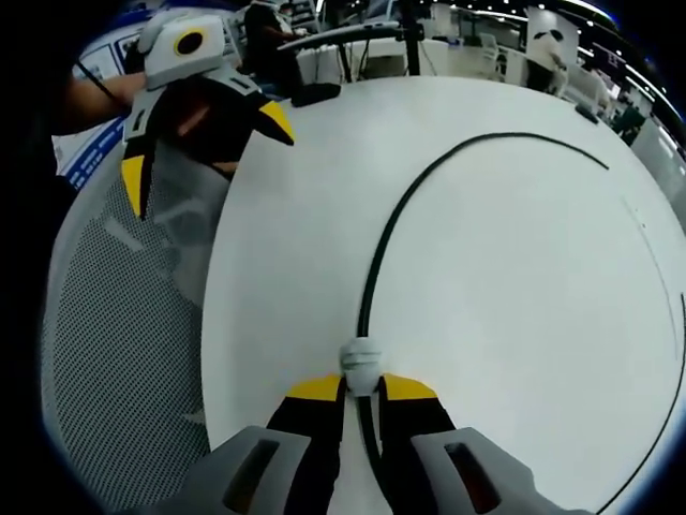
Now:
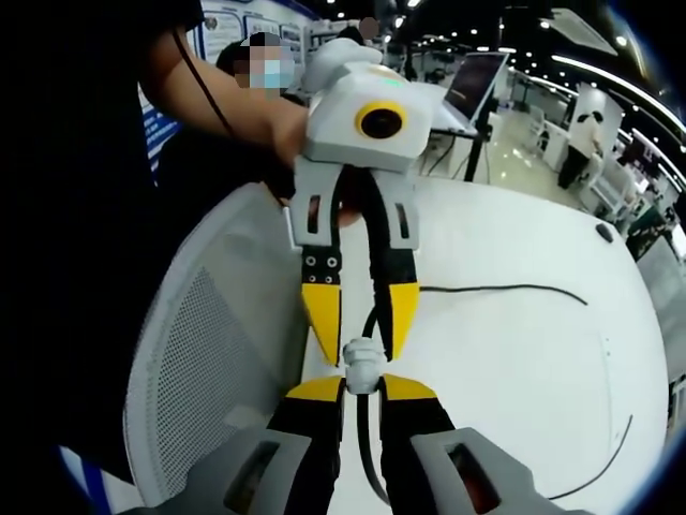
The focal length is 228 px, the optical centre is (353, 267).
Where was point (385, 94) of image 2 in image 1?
moved
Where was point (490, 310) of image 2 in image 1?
[471, 174]
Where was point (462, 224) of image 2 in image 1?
[407, 106]
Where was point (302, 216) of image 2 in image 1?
moved
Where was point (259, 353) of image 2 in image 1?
[159, 309]
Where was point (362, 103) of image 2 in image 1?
moved
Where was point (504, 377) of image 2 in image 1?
[531, 263]
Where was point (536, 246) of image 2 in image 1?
[511, 116]
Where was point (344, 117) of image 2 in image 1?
moved
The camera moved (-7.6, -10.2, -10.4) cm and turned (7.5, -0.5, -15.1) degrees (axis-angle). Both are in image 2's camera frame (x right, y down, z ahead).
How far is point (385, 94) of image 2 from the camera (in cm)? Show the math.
Match in image 1: it moved, so can't triangulate
Depth by eye ≈ 9.0 cm
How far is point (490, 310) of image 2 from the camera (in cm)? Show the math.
Match in image 1: (471, 174)
Lens distortion: too large to triangulate
Depth by eye ≈ 30.6 cm
